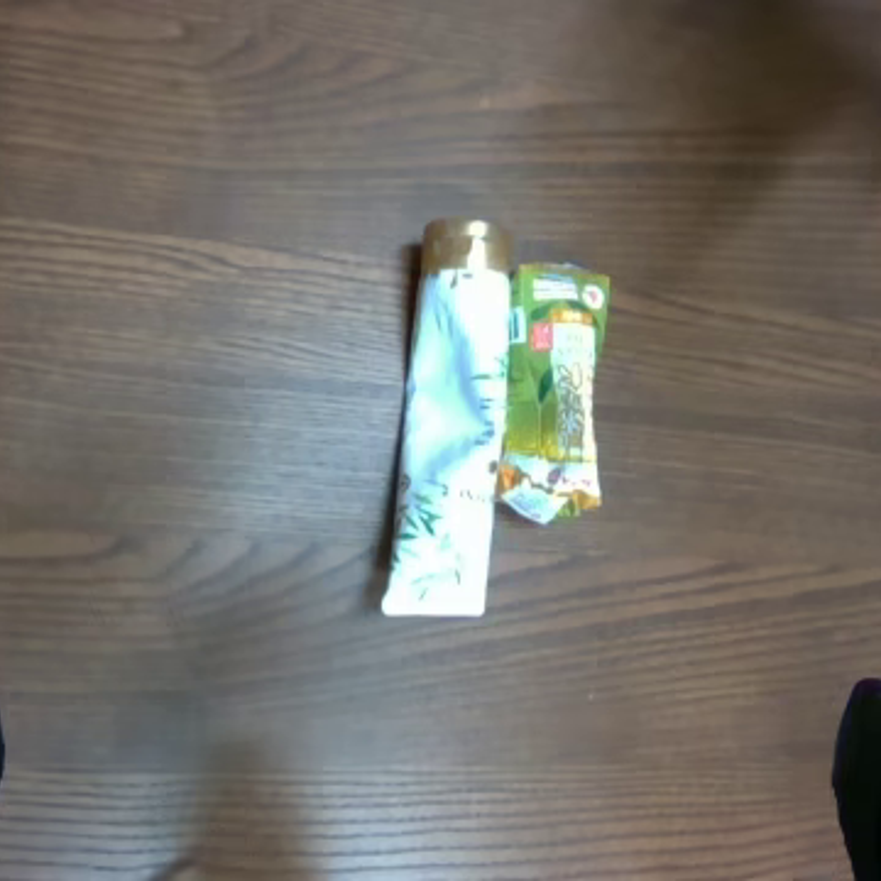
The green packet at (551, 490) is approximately 0.04 m in width.
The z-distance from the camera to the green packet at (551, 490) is 0.42 m.
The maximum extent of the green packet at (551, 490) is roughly 0.14 m.
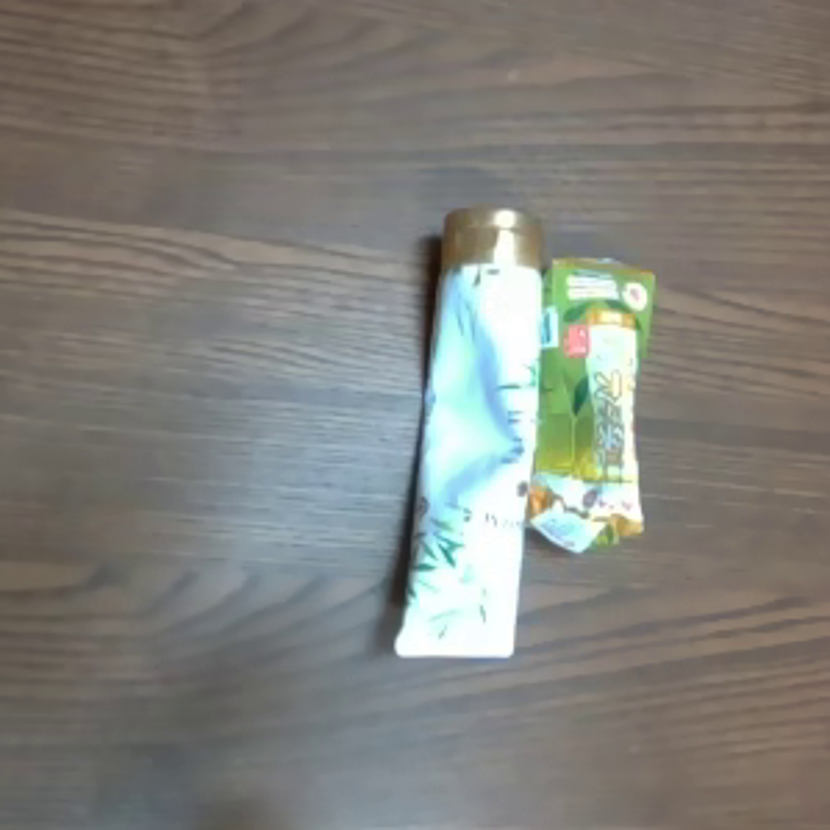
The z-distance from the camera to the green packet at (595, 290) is 0.43 m.
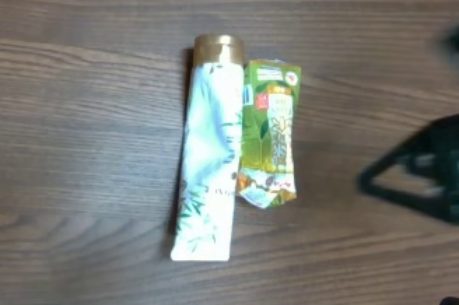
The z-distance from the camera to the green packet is 0.42 m.
